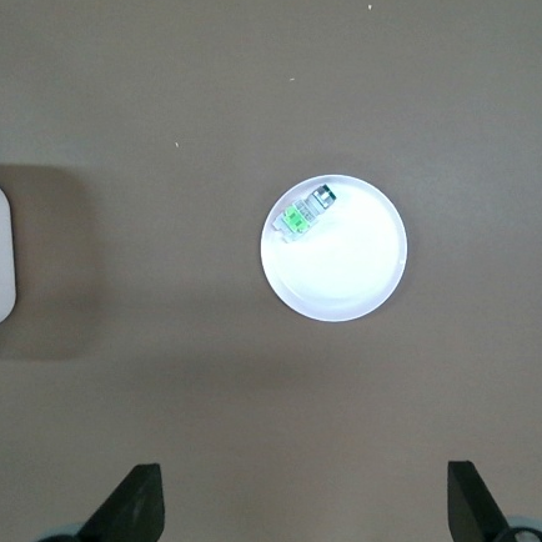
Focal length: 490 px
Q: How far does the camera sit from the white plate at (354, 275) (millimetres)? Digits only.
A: 626
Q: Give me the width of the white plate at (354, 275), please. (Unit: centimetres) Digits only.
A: 18.7
